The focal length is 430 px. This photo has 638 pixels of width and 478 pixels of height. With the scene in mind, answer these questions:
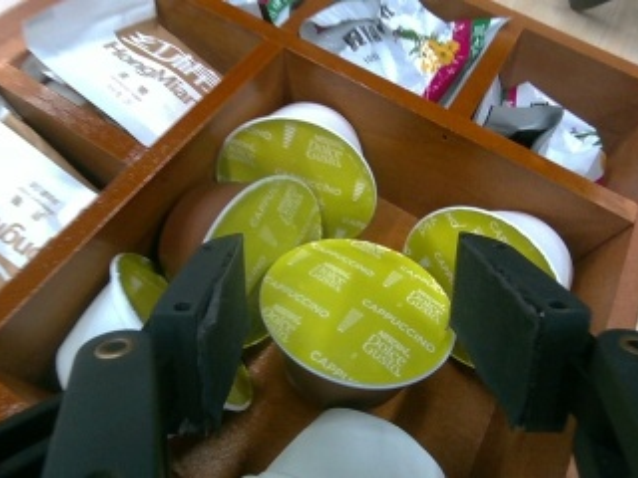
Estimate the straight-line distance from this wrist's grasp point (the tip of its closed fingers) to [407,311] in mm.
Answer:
22

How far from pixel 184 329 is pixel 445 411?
0.107m

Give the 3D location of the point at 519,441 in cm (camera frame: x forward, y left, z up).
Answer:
(11.8, -5.4, -5.5)

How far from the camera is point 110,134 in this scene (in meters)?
0.119

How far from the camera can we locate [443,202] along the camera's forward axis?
0.158 meters

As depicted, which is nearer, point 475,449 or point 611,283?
point 611,283

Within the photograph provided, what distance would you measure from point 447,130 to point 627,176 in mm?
65

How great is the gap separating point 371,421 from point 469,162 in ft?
0.277

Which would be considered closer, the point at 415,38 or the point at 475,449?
the point at 475,449

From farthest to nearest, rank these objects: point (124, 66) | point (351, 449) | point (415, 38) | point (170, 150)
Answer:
point (415, 38)
point (124, 66)
point (170, 150)
point (351, 449)

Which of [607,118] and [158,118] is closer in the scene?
[158,118]

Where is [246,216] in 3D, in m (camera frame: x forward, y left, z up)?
(0.112, 0.019, 0.006)

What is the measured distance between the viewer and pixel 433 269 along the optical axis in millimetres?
140

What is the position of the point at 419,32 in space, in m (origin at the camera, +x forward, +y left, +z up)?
(0.164, -0.038, 0.078)

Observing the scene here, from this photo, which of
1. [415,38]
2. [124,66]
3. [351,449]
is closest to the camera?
[351,449]

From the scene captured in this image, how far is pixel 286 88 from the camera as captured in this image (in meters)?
0.153

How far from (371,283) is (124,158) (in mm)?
76

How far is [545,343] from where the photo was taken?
6.9 cm

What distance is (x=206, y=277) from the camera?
0.076 meters

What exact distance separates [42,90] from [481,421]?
0.170m

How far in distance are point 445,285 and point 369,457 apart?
0.061 meters

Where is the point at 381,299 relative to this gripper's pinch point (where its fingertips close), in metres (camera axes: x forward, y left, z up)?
(0.006, -0.010, -0.009)

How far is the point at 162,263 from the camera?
126 millimetres

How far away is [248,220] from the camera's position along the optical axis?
113 mm

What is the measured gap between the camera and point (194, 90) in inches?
5.78

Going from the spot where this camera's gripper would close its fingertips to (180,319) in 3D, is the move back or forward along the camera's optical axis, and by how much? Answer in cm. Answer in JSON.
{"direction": "back", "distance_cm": 4.8}

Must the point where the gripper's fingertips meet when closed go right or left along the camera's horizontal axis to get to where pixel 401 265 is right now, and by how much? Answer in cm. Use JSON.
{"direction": "right", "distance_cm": 1.8}
